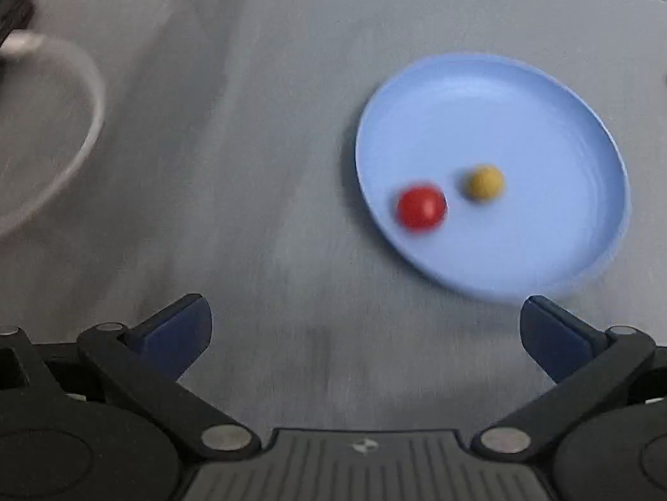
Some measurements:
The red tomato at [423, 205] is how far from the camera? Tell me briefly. 291 mm.
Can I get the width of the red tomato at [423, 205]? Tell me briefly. Close to 31 mm.
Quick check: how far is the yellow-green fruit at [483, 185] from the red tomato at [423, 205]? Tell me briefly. That's roughly 48 mm.
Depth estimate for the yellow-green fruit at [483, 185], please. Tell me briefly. I'd estimate 310 mm.
